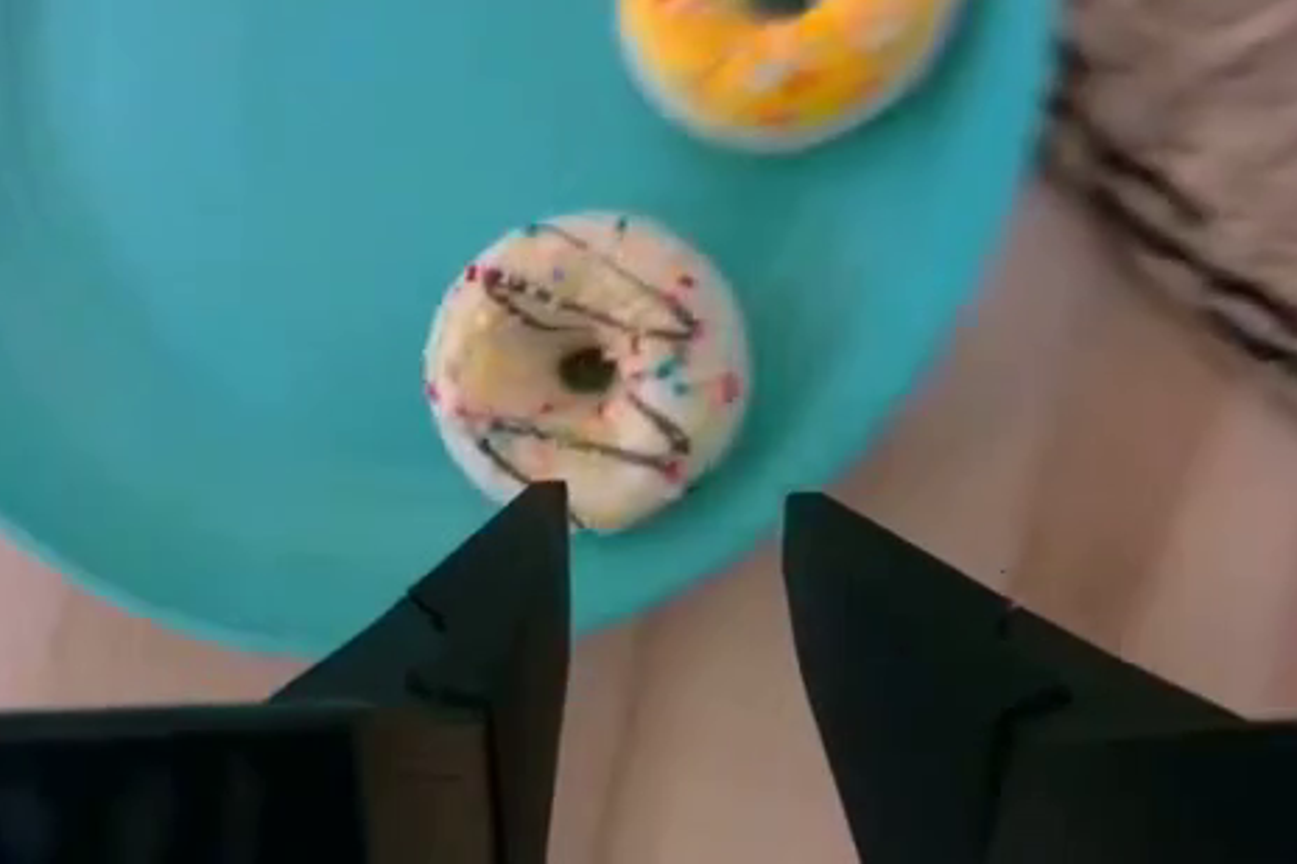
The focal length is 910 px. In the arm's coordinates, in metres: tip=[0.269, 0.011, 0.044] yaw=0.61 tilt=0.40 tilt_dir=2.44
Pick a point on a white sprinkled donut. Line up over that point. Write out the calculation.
White sprinkled donut: pixel (585, 373)
Spot straight below the gripper: (693, 499)
Error right in the picture ≈ -0.016 m
Error up in the picture ≈ 0.019 m
Picture right, in the arm's axes = (cos(yaw), sin(yaw)) = (cos(0.61), sin(0.61)) = (0.820, 0.573)
Picture up, in the arm's axes = (-sin(yaw), cos(yaw)) = (-0.573, 0.820)
Move = error right * picture right + error up * picture up = -0.016 * (0.820, 0.573) + 0.019 * (-0.573, 0.820) = (-0.024, 0.006) m
Goal = tip + move = (0.269, 0.011) + (-0.024, 0.006) = (0.245, 0.017) m
Length of the move = sqrt((-0.024)^2 + 0.006^2) = 0.025 m
Lined up already (within 0.02 m)? 0.025 >= 0.02, so no
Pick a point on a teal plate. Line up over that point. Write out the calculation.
Teal plate: pixel (124, 222)
Spot straight below the gripper: (693, 499)
Error right in the picture ≈ -0.100 m
Error up in the picture ≈ 0.047 m
Picture right, in the arm's axes = (cos(yaw), sin(yaw)) = (cos(0.61), sin(0.61)) = (0.820, 0.573)
Picture up, in the arm's axes = (-sin(yaw), cos(yaw)) = (-0.573, 0.820)
Move = error right * picture right + error up * picture up = -0.100 * (0.820, 0.573) + 0.047 * (-0.573, 0.820) = (-0.109, -0.019) m
Goal = tip + move = (0.269, 0.011) + (-0.109, -0.019) = (0.160, -0.008) m
Length of the move = sqrt((-0.109)^2 + (-0.019)^2) = 0.111 m
Lined up already (within 0.02 m)? 0.111 >= 0.02, so no
